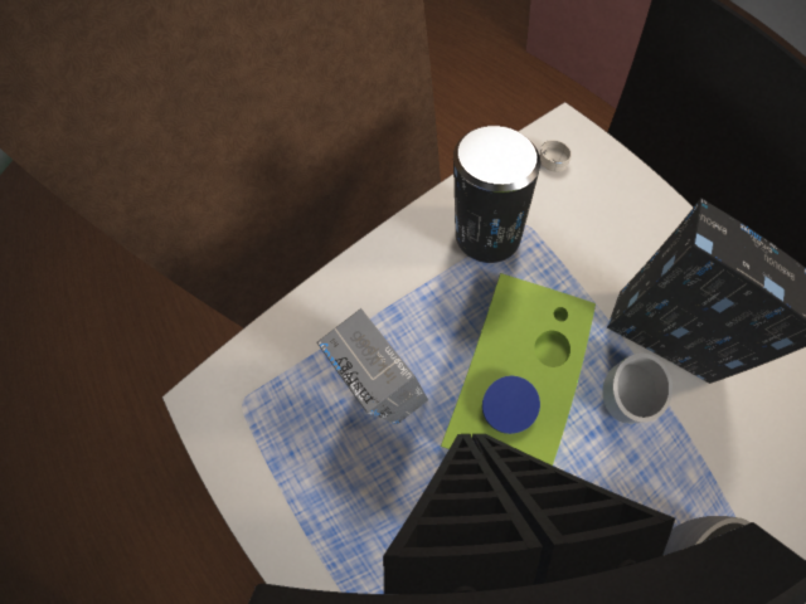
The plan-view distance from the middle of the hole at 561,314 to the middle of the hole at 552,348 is 3.3 cm.
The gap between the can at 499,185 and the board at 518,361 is 1.5 cm.
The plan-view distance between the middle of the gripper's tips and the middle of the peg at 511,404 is 5.2 cm.
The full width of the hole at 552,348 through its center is 3.3 cm.
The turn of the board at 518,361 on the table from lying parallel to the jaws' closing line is 69 deg.
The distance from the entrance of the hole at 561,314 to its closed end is 1.1 cm.
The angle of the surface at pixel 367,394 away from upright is 90 deg.
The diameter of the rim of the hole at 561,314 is 1.4 cm.
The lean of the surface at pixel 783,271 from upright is 90 deg.
